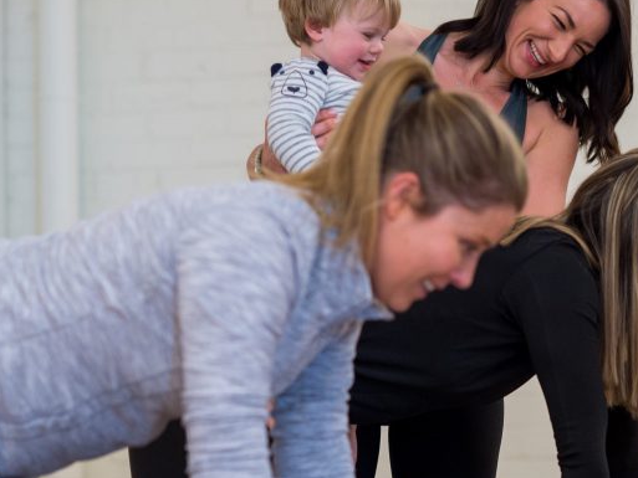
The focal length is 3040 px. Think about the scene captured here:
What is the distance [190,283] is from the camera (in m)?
3.71

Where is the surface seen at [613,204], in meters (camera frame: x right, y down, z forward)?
(0.54, -0.06, 5.54)

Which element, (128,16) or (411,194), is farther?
(128,16)

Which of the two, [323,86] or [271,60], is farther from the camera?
[271,60]

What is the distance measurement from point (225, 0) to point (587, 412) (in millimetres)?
5235

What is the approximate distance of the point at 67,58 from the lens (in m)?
10.3

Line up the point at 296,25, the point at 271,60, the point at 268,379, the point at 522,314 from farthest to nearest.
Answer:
the point at 271,60 > the point at 296,25 > the point at 522,314 > the point at 268,379

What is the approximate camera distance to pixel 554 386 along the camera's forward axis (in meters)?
5.27

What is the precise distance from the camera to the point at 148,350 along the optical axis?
3892 mm

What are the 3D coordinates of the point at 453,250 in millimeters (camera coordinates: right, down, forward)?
(168, 14, 3789)

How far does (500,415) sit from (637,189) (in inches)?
31.8

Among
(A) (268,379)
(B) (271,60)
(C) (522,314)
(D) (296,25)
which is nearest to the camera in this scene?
(A) (268,379)

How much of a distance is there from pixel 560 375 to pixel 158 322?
1533mm

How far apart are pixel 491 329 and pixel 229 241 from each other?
1.76 metres

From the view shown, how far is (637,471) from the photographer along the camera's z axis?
595cm

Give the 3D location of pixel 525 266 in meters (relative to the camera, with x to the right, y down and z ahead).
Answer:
(0.37, 0.05, 5.41)

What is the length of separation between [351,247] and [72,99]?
6.57m

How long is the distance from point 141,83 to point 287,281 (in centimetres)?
669

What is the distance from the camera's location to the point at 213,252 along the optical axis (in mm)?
3727

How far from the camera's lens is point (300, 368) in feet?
13.3

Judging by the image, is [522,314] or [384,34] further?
[384,34]

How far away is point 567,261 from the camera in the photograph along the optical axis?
5420 mm

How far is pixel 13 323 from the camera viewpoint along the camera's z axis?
3977 mm
